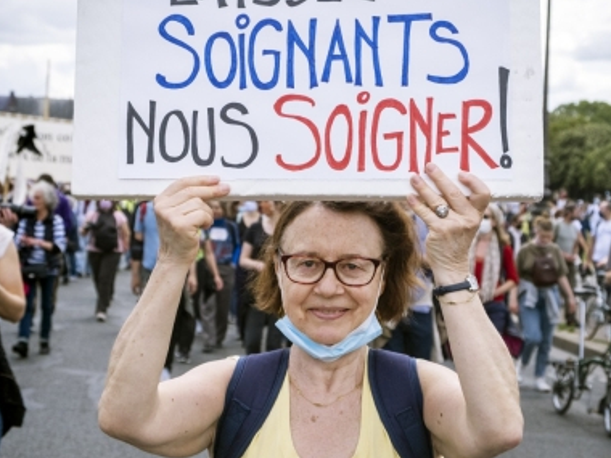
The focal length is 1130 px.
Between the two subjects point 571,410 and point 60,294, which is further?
point 60,294

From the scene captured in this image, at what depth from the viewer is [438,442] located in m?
2.56

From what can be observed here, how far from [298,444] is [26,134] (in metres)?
12.2

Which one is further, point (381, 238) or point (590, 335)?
point (590, 335)

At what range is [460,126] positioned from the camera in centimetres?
256

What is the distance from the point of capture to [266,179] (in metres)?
2.56

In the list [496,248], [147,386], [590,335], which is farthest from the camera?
[590,335]

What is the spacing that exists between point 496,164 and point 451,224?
0.83 ft

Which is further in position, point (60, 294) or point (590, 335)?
point (60, 294)

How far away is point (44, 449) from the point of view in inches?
296

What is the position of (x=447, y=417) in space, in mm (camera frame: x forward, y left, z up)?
(2498, -313, -414)

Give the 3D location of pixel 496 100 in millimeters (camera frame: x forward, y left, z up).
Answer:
(2576, -435, 294)

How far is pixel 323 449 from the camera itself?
2.53 meters

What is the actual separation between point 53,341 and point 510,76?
10908 millimetres

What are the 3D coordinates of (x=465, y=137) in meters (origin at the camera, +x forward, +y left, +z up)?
(2.55, -0.36, 0.21)

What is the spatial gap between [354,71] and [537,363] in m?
8.94

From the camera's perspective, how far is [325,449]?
2529mm

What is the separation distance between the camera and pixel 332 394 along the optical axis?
2.61m

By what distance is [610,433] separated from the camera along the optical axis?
8797 millimetres

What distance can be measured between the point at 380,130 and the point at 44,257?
10.0m

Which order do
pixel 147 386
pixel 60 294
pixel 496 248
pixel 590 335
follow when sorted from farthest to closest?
pixel 60 294 → pixel 590 335 → pixel 496 248 → pixel 147 386

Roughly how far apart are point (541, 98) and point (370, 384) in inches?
29.6

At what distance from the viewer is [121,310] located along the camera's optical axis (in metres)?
16.4
